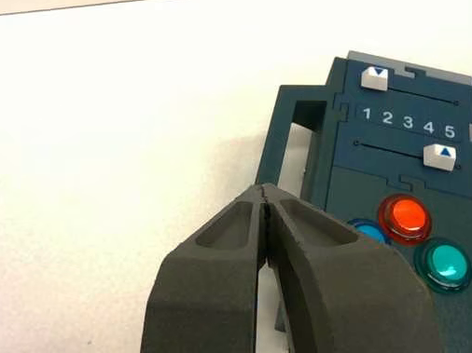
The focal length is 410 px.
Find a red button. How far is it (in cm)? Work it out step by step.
Location: (403, 215)
Opposite edges: (378, 219), (430, 219)
Size in the image = 430 - 378 = 52 px
Actual size: about 3.1 cm
Distance = focal length * actual size / size in the image = 410 * 3.1 / 52 = 24.4 cm
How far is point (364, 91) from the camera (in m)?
0.309
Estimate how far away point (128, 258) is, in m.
0.324
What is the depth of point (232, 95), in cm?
41.0
